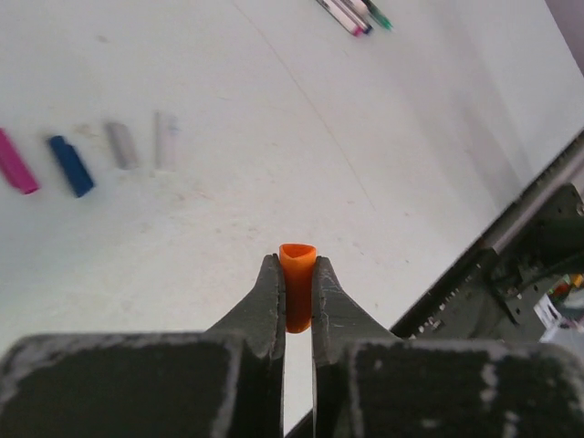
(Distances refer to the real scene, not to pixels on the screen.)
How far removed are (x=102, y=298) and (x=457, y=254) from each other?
0.325 meters

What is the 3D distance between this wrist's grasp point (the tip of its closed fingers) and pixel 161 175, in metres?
0.179

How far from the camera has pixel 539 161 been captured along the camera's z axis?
0.473 metres

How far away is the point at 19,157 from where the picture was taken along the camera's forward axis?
9.86 inches

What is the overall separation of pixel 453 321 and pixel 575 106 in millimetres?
376

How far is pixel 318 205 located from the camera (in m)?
0.339

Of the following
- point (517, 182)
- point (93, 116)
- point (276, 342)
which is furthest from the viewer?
point (517, 182)

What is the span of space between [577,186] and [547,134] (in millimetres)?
78

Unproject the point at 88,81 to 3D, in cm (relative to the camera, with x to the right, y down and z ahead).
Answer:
(-14.2, -9.6, 27.9)

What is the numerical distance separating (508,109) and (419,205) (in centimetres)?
19.8

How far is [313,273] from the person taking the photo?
0.405 ft

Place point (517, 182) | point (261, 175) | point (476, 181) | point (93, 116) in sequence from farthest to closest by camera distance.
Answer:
point (517, 182) > point (476, 181) > point (261, 175) > point (93, 116)

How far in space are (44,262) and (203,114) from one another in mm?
151

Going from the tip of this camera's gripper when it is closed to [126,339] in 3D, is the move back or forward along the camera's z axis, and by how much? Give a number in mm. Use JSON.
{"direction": "back", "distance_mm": 113}

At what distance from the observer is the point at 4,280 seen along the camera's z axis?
0.799ft

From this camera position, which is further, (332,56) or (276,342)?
(332,56)

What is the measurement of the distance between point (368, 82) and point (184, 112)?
7.18 inches

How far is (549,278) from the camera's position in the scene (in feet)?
1.417

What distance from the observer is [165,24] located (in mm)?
307

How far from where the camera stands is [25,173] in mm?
250

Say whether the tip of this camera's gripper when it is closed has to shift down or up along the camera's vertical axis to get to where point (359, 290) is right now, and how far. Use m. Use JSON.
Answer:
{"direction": "down", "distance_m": 0.045}

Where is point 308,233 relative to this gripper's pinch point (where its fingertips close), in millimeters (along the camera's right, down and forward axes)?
(11, -6, 182)

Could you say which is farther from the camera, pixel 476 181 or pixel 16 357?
pixel 476 181

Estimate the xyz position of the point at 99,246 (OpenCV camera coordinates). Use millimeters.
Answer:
(-128, 19, 267)

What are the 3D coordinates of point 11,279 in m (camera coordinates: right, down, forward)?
(-0.172, 0.037, 0.245)

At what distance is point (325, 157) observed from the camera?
0.348 meters

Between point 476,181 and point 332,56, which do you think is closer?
point 332,56
